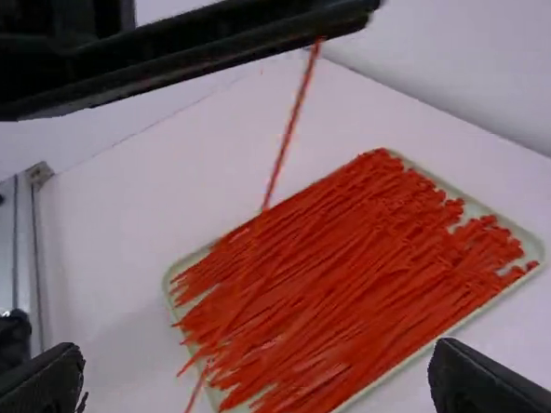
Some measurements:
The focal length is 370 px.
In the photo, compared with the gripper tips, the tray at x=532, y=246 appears higher.
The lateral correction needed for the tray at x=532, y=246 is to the right.
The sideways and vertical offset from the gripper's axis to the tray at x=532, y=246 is 11.3 inches right and 4.4 inches down.
